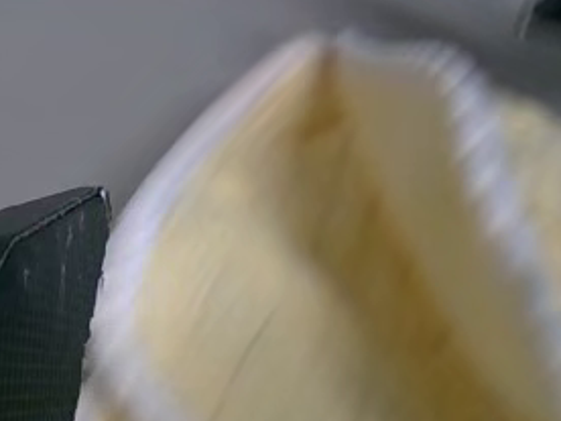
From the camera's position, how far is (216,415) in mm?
171

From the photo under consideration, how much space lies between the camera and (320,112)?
0.799 feet

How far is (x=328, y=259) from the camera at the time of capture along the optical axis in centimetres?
21.2

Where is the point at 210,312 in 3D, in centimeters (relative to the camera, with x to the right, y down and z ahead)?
(-1.6, 2.3, 18.9)

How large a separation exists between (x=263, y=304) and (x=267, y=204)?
34mm

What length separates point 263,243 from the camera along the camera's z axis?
0.689 feet

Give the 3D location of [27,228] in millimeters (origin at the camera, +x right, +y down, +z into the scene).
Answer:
(-24, 2, 79)

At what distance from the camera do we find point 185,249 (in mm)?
197

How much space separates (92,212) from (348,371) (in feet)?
0.35

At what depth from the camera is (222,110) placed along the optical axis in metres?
0.23

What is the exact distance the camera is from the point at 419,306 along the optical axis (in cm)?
20.5

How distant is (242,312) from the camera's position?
192mm

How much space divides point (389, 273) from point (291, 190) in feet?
0.12

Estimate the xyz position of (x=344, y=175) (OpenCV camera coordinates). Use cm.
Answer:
(1.8, -1.0, 23.1)

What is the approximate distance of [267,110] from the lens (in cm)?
23.6
